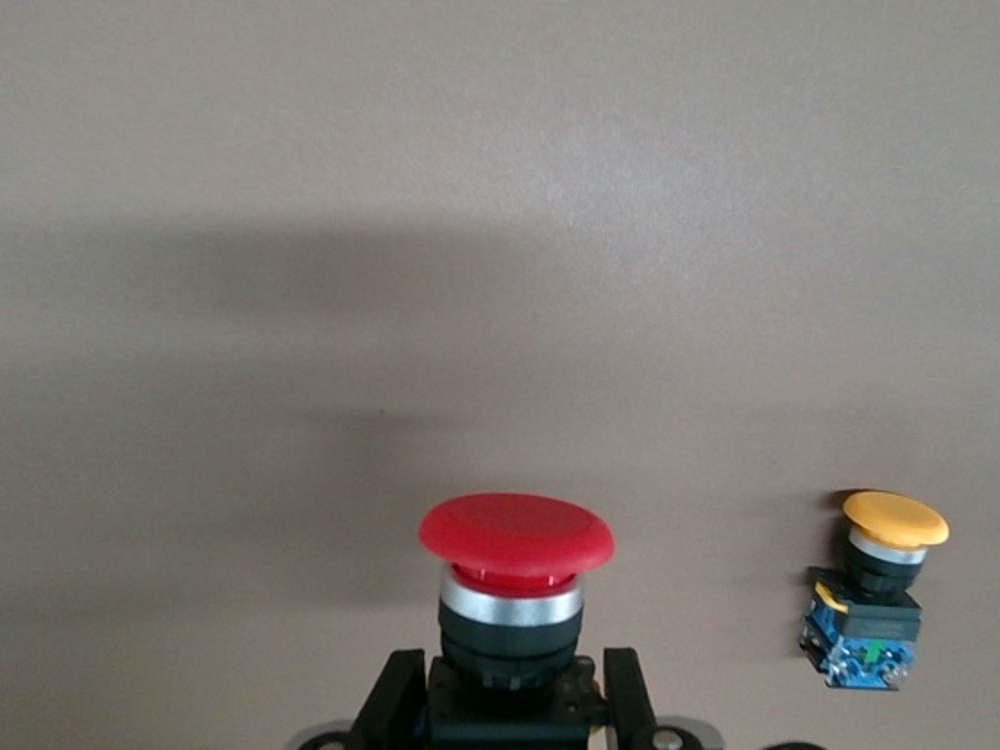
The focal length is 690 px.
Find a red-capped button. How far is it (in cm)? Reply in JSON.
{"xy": [516, 545], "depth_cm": 12.6}
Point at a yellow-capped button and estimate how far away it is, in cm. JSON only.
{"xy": [895, 519], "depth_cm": 26.1}
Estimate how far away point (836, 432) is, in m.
0.27
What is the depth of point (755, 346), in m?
0.26
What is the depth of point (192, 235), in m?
0.23
